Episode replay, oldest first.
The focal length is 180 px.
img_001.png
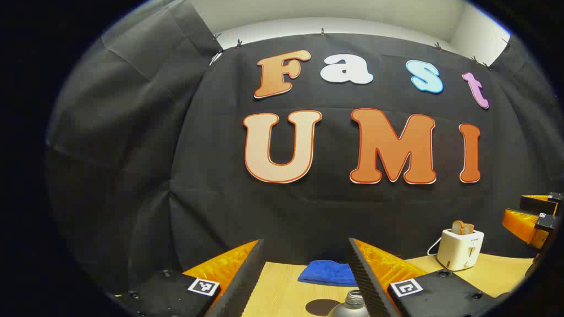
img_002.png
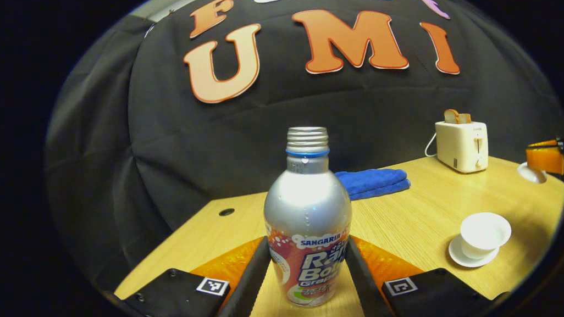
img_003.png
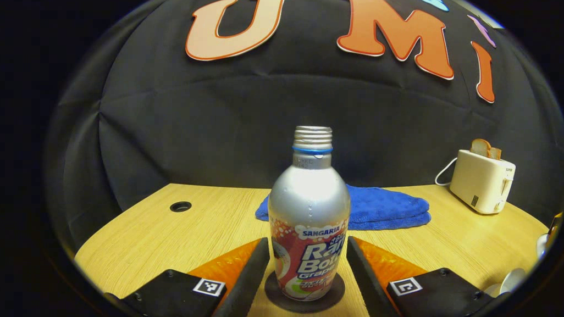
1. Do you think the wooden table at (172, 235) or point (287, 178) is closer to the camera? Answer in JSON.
{"estimate": "point (287, 178)"}
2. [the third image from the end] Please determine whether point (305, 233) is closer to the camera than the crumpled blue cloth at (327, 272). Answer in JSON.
{"estimate": false}
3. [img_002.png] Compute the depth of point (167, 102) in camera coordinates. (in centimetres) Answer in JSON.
{"estimate_cm": 49.5}
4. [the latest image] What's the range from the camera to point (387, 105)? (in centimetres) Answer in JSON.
{"estimate_cm": 33.9}
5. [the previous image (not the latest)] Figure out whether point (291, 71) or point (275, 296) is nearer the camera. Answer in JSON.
{"estimate": "point (275, 296)"}
